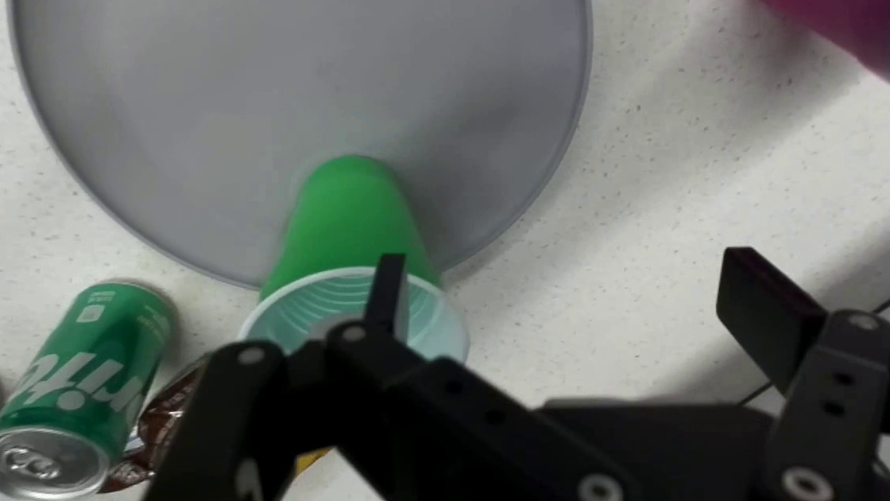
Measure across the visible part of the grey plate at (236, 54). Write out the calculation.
True span ≈ 26.5 cm
Edges: (34, 106), (579, 106)
Span in pixels = 579 − 34 = 545 px
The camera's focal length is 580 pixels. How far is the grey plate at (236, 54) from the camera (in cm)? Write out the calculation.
Distance from the camera = focal length × true span / span in pixels = 580 × 26.5 / 545 = 28.2 cm
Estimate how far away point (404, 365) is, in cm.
10.0
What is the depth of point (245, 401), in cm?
9.3
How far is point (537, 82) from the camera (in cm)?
30.7
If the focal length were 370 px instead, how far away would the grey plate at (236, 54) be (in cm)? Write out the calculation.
Distance from the camera = focal length × true span / span in pixels = 370 × 26.5 / 545 = 18.0 cm
